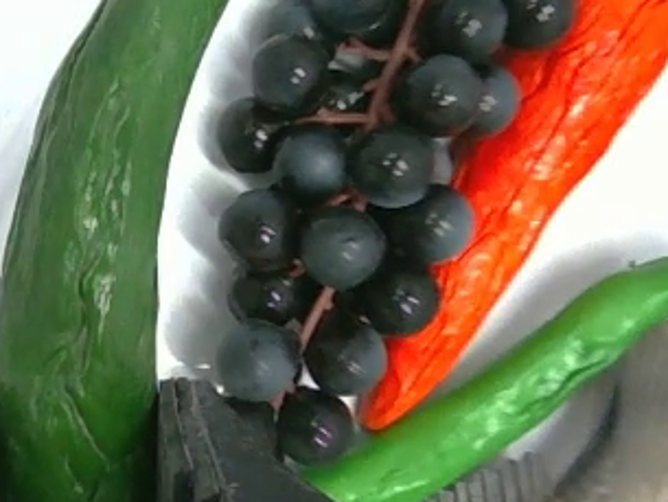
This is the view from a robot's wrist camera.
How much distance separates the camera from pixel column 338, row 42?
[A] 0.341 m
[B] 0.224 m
B
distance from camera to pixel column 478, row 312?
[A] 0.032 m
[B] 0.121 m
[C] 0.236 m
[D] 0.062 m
C
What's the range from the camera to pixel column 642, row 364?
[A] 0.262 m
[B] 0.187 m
A
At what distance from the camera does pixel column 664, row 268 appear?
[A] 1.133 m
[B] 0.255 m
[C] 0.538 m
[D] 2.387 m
B
